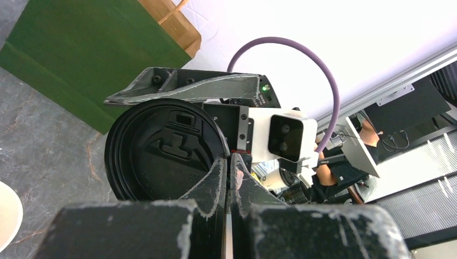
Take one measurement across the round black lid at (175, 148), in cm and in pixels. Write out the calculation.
Real size ≈ 8.4 cm
Edges: (104, 153), (223, 145)
Size in the image = √((223 - 104)² + (153 - 145)²) = 119 px
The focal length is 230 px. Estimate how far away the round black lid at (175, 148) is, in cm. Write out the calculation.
Depth = focal length × real size / size in the image = 230 × 8.4 / 119 = 16.2 cm
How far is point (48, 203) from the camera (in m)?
0.353
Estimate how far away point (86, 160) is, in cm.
43.4
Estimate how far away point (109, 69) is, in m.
0.393
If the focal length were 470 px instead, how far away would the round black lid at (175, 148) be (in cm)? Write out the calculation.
Depth = focal length × real size / size in the image = 470 × 8.4 / 119 = 33.2 cm
